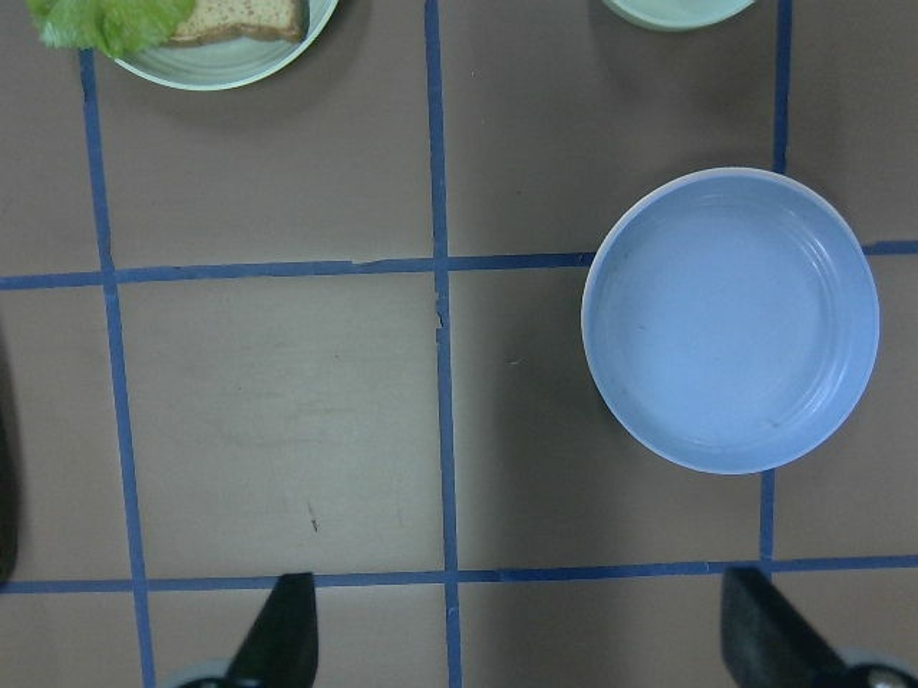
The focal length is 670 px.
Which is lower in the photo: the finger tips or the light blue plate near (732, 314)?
the finger tips

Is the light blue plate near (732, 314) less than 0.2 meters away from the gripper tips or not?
no

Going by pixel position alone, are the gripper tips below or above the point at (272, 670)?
above

